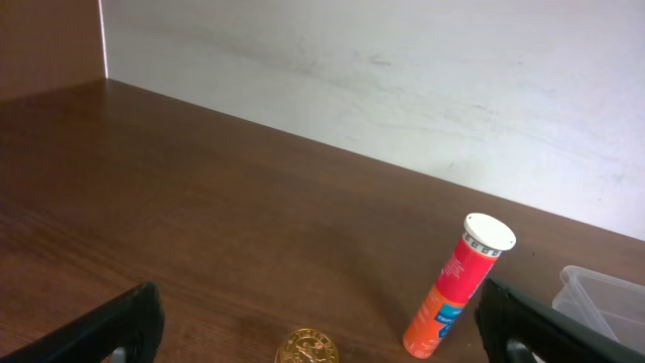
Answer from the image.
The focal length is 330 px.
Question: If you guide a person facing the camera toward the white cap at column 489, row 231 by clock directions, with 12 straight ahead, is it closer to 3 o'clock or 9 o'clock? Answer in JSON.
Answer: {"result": "9 o'clock"}

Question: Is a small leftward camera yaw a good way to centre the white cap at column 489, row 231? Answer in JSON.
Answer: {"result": "no"}

